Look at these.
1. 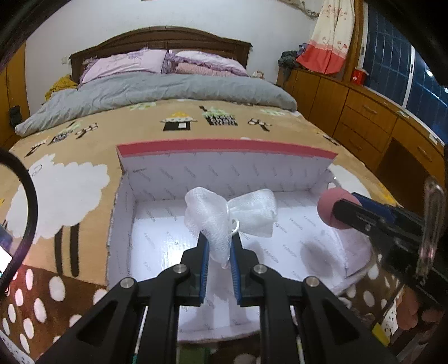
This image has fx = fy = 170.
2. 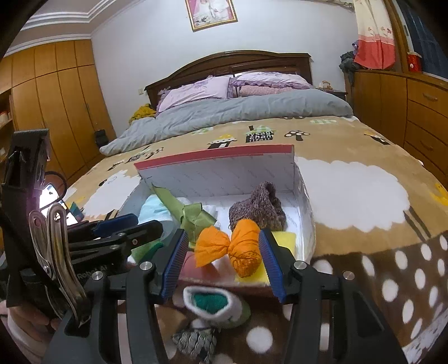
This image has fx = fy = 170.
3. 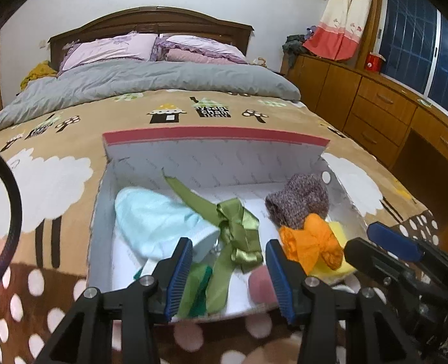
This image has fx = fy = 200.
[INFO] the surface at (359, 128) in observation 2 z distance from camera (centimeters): 50.6
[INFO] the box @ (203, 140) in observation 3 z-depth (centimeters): 20.6
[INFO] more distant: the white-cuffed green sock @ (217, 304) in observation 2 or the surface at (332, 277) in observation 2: white-cuffed green sock @ (217, 304) in observation 2
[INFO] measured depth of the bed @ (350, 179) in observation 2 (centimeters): 27.3
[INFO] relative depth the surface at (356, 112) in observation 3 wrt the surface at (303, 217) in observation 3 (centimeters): 98.1
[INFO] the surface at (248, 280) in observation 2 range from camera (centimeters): 13.8
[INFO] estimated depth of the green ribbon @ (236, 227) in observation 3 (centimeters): 17.8
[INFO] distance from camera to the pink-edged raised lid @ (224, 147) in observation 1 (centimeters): 17.1
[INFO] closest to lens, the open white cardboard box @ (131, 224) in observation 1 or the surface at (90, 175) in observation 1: open white cardboard box @ (131, 224) in observation 1
